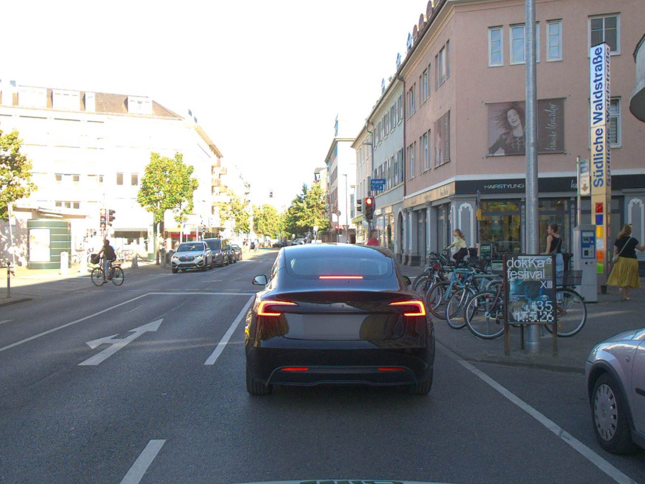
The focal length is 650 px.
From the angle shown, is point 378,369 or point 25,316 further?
point 25,316

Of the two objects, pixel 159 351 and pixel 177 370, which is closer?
pixel 177 370

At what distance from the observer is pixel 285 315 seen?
5792 millimetres

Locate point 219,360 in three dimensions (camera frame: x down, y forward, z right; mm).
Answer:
(1445, 8373, -1320)

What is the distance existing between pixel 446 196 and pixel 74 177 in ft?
202

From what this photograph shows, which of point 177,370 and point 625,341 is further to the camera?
point 177,370

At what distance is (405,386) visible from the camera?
19.1ft

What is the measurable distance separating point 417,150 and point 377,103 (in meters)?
12.8

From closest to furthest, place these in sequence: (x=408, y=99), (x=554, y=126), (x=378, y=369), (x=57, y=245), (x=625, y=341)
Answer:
(x=625, y=341) → (x=378, y=369) → (x=554, y=126) → (x=57, y=245) → (x=408, y=99)

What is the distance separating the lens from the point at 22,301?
18.2 meters

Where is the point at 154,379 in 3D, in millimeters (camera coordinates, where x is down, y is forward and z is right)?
(1436, 7127, -1842)

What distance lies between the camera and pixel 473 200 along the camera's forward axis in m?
27.2

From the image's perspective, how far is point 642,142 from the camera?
82.9 ft

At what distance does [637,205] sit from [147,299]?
1877 centimetres

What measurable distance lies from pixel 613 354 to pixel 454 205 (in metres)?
23.1

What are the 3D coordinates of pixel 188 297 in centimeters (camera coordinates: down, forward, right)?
(143, 1771, -364)

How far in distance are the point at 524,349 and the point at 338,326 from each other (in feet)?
14.0

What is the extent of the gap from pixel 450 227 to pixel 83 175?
199 feet

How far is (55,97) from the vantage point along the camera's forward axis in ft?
259

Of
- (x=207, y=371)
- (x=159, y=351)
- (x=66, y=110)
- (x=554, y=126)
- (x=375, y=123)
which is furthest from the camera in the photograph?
(x=66, y=110)

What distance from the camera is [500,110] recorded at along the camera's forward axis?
2693 cm

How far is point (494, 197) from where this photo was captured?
27139mm

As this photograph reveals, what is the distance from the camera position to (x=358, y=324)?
573 cm
